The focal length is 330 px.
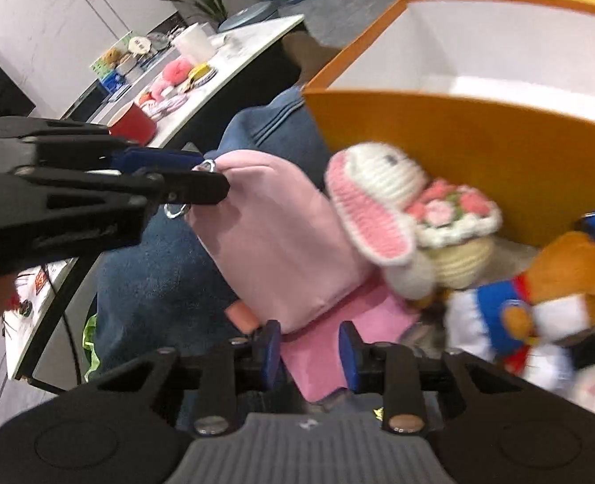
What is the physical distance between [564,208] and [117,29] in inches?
98.43

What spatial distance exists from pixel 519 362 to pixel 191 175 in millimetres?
213

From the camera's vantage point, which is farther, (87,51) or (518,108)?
(87,51)

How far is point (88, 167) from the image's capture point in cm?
15.6

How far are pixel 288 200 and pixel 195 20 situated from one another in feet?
8.256

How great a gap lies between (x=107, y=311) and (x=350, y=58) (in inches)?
11.32

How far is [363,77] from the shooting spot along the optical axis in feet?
0.899

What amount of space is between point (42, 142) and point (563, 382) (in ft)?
1.010

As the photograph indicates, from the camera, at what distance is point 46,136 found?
13.5 cm

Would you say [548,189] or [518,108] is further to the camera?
[548,189]

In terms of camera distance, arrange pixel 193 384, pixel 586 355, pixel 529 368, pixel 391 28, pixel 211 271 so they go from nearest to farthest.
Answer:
pixel 193 384
pixel 586 355
pixel 529 368
pixel 211 271
pixel 391 28

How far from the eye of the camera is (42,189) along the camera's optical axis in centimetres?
10.0

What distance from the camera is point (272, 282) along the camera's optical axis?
0.690 ft

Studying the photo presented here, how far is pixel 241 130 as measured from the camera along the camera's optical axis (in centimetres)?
31.2

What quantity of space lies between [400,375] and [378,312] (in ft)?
0.493

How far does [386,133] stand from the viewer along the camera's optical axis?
0.203 metres

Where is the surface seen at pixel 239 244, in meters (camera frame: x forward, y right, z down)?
(0.201, -0.035, 0.001)

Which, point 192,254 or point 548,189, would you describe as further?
point 192,254

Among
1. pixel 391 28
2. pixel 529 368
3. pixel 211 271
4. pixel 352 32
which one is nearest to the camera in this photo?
pixel 529 368

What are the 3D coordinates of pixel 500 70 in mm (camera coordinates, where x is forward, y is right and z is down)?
(288, 227, -197)

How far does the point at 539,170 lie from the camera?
0.148m

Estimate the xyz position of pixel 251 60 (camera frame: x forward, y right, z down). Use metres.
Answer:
(0.715, -0.115, -0.438)

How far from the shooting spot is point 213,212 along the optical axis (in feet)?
0.633
